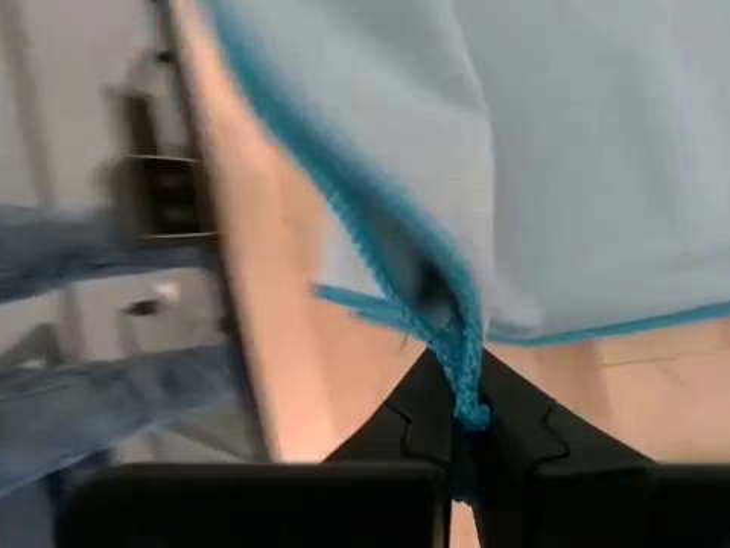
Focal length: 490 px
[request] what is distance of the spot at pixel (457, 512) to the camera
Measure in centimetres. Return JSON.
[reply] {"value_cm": 23.1}
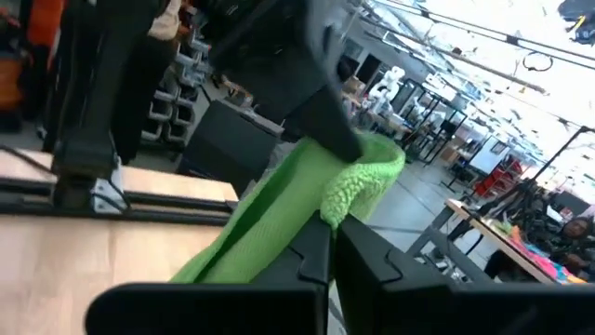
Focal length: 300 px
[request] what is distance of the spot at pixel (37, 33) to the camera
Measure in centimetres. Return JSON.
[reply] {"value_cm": 181.3}
